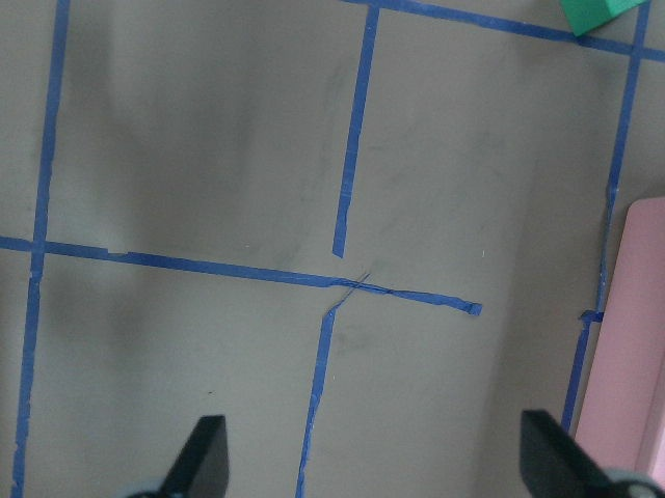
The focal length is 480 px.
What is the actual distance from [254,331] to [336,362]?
7.8cm

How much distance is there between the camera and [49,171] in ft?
1.282

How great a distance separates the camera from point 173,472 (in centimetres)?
11.3

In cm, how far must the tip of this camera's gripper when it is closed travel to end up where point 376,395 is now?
28.7

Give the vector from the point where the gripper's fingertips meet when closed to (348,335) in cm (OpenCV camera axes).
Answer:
(0.1, 1.9, 26.8)

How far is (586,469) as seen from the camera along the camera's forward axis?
111mm

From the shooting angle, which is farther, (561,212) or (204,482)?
(561,212)

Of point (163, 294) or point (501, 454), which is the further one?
point (501, 454)

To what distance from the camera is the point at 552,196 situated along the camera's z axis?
1.419 feet

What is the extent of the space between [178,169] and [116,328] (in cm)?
14.4

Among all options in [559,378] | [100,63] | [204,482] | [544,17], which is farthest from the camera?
[559,378]

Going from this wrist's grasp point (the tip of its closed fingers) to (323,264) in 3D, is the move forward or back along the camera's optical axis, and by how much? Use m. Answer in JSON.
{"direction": "forward", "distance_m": 0.259}

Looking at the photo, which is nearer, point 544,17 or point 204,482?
point 204,482

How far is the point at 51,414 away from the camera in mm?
412

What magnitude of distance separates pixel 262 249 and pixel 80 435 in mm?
225

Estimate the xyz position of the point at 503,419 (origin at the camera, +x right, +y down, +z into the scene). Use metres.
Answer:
(0.157, 0.159, 0.449)

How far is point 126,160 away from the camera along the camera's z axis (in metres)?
0.396

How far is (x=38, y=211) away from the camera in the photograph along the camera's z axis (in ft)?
1.290

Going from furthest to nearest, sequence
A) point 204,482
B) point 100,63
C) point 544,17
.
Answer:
point 544,17
point 100,63
point 204,482

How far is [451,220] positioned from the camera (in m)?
0.426

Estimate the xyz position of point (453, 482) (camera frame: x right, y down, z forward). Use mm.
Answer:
(111, 219, 451)

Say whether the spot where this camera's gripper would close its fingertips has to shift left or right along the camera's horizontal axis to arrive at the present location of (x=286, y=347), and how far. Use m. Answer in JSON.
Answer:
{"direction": "left", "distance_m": 0.054}

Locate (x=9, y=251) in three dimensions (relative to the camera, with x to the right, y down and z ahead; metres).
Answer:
(-0.267, 0.002, 0.395)

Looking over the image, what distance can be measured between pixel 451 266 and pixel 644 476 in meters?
0.213

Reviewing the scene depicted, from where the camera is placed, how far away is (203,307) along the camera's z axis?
1.358 ft

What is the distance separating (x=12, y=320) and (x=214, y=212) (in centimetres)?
19.0

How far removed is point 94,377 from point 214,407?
10.5cm
